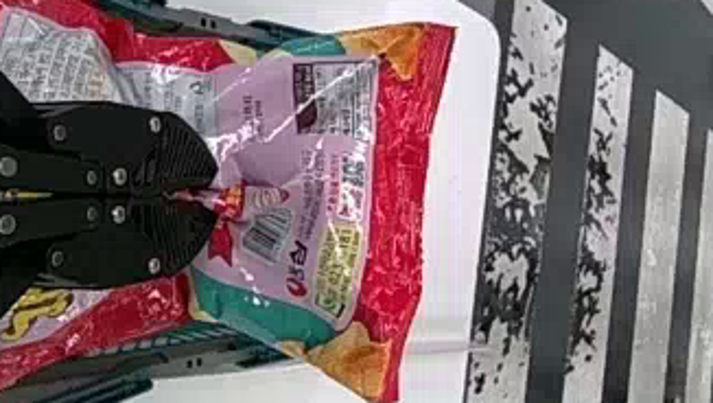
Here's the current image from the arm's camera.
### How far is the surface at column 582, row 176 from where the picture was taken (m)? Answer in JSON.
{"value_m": 2.304}

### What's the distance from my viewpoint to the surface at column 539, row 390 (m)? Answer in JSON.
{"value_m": 2.126}

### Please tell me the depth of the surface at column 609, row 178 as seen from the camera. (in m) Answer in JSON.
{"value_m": 2.472}

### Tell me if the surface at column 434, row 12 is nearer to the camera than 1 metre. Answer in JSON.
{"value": true}

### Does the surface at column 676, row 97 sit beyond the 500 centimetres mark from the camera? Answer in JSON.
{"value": false}

